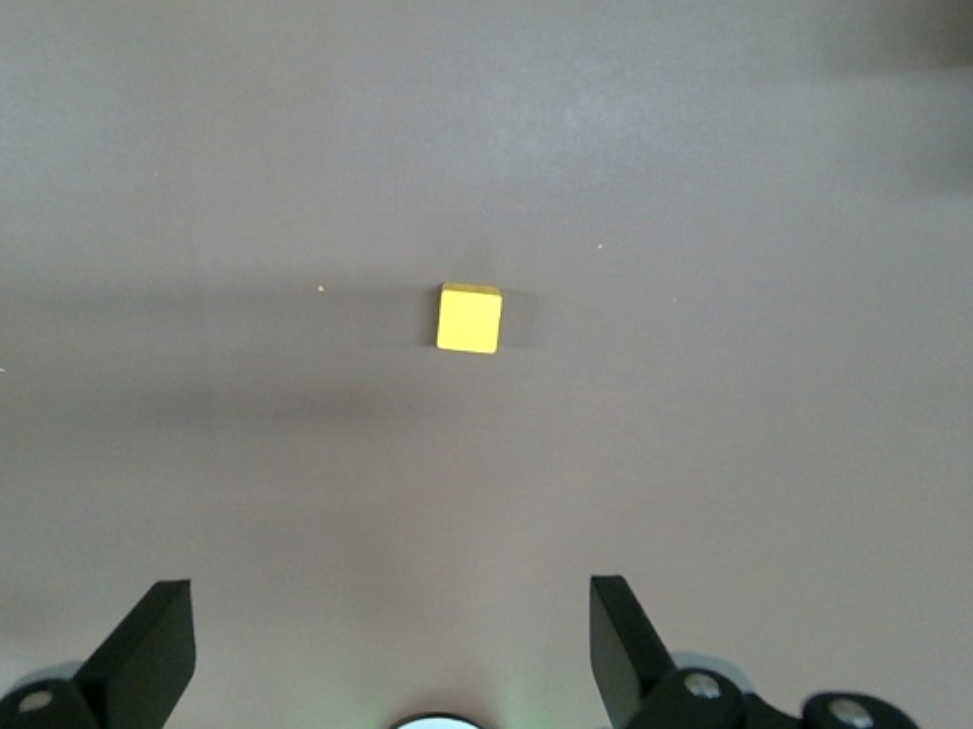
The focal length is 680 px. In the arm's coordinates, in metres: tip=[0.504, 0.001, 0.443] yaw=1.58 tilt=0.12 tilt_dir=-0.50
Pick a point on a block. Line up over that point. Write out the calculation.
Block: at (469, 307)
Spot straight below the gripper: (446, 310)
Offset right in the picture ≈ 0.019 m
Offset up in the picture ≈ 0.002 m
Picture right, in the arm's axes = (cos(yaw), sin(yaw)) = (cos(1.58), sin(1.58)) = (-0.009, 1.000)
Picture up, in the arm's axes = (-sin(yaw), cos(yaw)) = (-1.000, -0.009)
Move = offset right · picture right + offset up · picture up = 0.019 · (-0.009, 1.000) + 0.002 · (-1.000, -0.009) = (-0.002, 0.019) m
Target = tip + move = (0.504, 0.001) + (-0.002, 0.019) = (0.502, 0.020) m
Length of the move = √((-0.002)² + 0.019²) = 0.019 m
Already lined up (within 0.02 m)? 0.019 < 0.02, so yes
